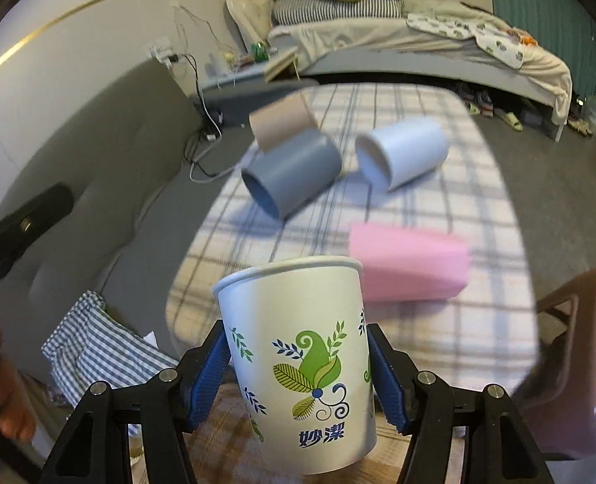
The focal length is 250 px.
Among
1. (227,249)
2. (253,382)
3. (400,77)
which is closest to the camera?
(253,382)

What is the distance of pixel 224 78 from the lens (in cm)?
101.7

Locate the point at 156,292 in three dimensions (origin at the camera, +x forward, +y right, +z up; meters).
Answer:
(0.547, -0.348, -0.118)

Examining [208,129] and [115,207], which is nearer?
[115,207]

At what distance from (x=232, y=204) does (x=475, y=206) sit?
30.7cm

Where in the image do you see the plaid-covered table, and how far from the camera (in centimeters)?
[442, 346], 17.0 centimeters

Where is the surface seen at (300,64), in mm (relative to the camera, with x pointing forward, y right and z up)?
(1300, 17, 1105)

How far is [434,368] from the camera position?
0.530 ft

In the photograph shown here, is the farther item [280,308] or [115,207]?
[115,207]

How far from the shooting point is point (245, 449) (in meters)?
0.130

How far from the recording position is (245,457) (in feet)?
0.410

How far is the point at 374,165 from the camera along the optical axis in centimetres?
28.9

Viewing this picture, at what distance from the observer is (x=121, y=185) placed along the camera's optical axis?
66.6cm

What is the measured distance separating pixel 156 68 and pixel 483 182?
109.0 cm

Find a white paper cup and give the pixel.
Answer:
[298,363]

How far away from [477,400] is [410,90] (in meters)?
0.582

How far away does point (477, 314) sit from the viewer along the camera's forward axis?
0.573 feet

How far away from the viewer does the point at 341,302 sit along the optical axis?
85 mm

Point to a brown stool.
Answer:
(566, 354)

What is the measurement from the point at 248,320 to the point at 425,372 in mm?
65
